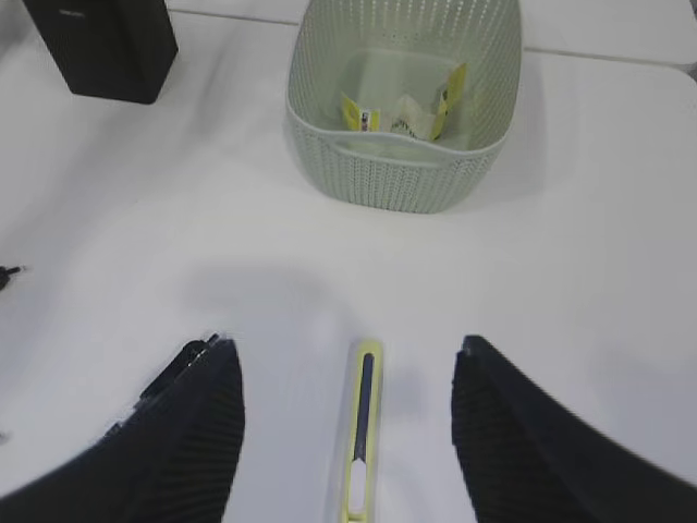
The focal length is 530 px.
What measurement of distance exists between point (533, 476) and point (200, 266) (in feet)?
1.092

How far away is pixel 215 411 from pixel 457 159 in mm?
259

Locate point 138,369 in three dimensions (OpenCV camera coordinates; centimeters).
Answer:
(-13.4, 8.2, 34.2)

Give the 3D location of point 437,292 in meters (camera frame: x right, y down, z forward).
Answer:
(0.061, 0.036, 0.375)

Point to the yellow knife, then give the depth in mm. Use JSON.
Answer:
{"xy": [362, 426], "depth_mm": 318}

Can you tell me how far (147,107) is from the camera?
459 millimetres

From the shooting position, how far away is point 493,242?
0.398m

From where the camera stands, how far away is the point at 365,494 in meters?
0.300

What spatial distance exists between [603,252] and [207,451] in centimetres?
37.0

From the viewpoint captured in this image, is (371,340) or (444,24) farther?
(444,24)

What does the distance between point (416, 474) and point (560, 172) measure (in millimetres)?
261

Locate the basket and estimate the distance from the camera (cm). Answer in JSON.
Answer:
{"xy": [403, 163], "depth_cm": 33.7}

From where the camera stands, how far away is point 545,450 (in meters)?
0.075

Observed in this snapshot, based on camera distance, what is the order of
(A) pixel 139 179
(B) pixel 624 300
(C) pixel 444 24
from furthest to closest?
(C) pixel 444 24, (A) pixel 139 179, (B) pixel 624 300

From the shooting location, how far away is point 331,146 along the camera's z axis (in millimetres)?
339

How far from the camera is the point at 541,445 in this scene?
0.076 m

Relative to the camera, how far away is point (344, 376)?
34.2 cm

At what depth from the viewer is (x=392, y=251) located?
391 mm

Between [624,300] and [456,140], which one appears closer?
[624,300]
